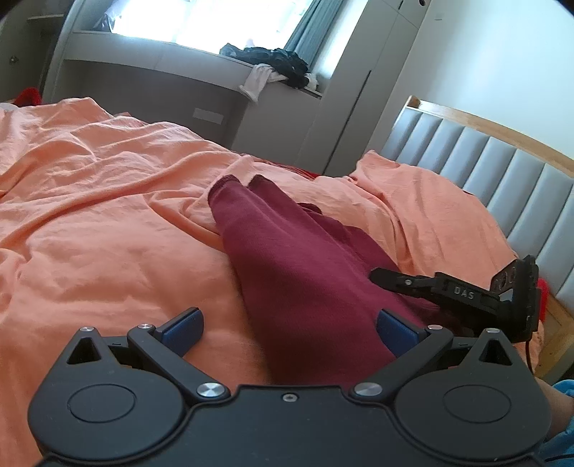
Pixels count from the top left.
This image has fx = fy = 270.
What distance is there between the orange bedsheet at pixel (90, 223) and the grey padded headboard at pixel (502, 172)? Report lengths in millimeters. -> Straight line: 1311 millimeters.
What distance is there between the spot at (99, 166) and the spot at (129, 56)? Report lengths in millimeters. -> Straight line: 1471 millimeters.
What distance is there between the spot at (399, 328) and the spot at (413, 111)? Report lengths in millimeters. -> Straight line: 1629 millimeters.
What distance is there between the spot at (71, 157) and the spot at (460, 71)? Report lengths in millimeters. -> Straight line: 2038 millimeters.
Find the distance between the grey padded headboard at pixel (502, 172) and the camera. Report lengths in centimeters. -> The grey padded headboard at pixel (502, 172) sits about 86.5 centimeters away.
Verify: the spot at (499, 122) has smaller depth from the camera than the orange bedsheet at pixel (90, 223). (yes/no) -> No
